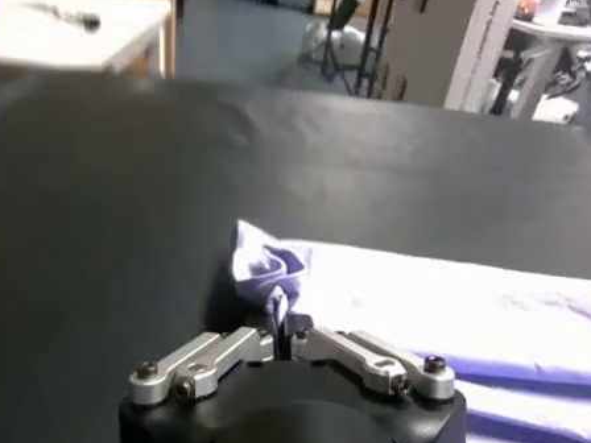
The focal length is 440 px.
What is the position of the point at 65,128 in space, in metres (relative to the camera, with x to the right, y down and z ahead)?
(-0.219, -0.088, 0.393)

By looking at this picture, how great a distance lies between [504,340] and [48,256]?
0.267 meters

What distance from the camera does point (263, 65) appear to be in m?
3.458

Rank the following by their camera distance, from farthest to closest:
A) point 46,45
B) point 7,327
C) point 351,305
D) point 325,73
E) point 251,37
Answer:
point 251,37 → point 325,73 → point 46,45 → point 351,305 → point 7,327

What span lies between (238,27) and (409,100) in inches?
136.65

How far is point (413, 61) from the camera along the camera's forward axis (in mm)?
1546

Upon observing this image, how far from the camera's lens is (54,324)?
0.700ft

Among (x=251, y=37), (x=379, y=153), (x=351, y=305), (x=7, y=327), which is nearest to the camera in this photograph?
(x=7, y=327)

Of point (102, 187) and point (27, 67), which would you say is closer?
point (102, 187)

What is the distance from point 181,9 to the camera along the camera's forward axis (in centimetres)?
460.9

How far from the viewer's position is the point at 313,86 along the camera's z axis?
10.390 feet

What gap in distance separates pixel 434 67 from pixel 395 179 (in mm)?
1122

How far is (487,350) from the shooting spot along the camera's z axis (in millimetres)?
258

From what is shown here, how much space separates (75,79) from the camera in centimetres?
49.6

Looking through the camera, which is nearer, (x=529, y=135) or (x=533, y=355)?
(x=533, y=355)

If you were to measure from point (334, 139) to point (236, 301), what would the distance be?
0.252m

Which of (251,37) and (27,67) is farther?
(251,37)

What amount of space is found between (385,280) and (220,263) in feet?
0.337

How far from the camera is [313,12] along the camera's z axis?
553.6 centimetres

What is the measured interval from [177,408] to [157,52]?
1.047 meters

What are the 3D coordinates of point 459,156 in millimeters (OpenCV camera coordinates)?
(167, -67, 456)

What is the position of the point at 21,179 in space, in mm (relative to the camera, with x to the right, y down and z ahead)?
(-210, -32, 314)

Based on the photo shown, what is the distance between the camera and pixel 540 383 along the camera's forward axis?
0.224 m
